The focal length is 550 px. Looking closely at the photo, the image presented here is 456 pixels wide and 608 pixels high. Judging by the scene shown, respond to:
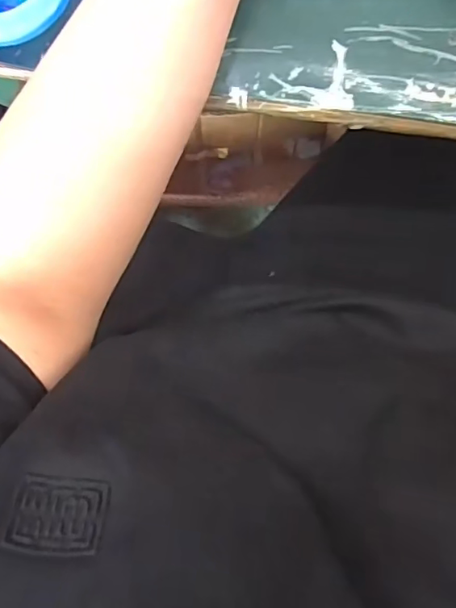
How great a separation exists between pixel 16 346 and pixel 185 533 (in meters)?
0.138

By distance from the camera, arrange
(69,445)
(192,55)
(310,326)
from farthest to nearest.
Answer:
(310,326) > (192,55) > (69,445)

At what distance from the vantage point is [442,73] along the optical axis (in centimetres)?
32.1

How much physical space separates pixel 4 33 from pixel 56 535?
0.261 metres

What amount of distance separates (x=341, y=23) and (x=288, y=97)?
0.176 ft

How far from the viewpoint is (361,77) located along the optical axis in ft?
1.063

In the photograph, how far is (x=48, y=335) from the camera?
300 mm

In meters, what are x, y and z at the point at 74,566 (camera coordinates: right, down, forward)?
(-0.057, 0.096, 0.207)

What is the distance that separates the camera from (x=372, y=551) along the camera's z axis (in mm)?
232

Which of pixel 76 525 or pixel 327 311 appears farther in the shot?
pixel 327 311

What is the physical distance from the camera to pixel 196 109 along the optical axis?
0.991 feet

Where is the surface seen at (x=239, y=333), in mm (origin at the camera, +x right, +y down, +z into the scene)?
(6, 18, 363)

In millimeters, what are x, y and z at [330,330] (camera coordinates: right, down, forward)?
(68, 16, 377)

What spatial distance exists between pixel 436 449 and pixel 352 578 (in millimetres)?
87

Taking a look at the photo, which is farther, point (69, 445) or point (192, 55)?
point (192, 55)

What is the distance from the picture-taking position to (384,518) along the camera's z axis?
0.247 meters

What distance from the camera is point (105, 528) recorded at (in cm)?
22.2

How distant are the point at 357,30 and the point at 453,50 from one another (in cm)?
5.7

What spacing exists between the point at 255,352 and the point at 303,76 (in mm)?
173

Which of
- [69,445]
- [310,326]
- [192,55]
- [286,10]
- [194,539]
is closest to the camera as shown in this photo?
[194,539]

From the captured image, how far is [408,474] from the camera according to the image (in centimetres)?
26.6

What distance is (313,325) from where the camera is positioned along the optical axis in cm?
38.1

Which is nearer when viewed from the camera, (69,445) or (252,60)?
(69,445)
